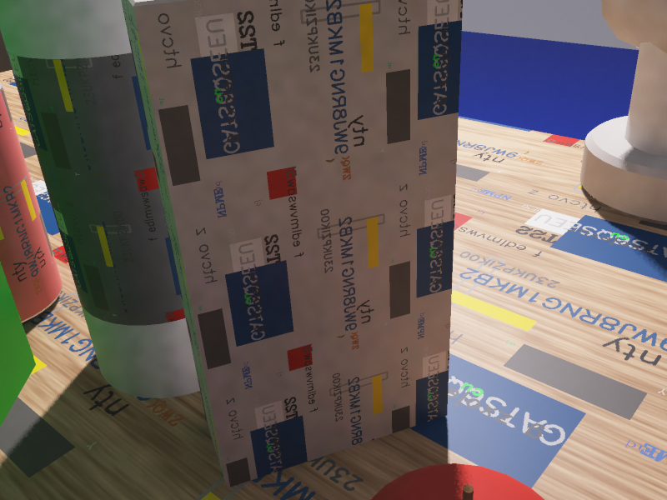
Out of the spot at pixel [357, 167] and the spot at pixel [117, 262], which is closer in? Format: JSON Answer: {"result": "spot at pixel [357, 167]"}
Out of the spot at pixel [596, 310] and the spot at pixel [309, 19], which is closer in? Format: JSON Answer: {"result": "spot at pixel [309, 19]"}
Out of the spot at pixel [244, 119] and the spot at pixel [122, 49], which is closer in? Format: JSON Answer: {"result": "spot at pixel [244, 119]"}
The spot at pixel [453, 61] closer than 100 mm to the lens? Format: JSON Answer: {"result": false}
